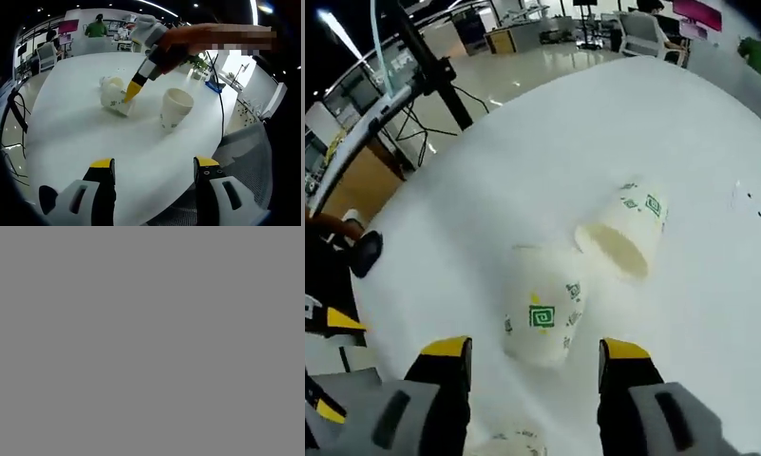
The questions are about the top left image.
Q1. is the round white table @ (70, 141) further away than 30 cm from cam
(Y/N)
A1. N

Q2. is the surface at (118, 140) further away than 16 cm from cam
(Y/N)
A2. Y

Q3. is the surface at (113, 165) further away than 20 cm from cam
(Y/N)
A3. N

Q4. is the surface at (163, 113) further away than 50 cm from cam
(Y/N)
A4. N

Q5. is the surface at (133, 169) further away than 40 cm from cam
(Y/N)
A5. N

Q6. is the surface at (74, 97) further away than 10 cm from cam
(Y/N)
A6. Y

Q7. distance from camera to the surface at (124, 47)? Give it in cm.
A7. 219.9

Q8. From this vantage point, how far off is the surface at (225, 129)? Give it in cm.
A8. 36.4

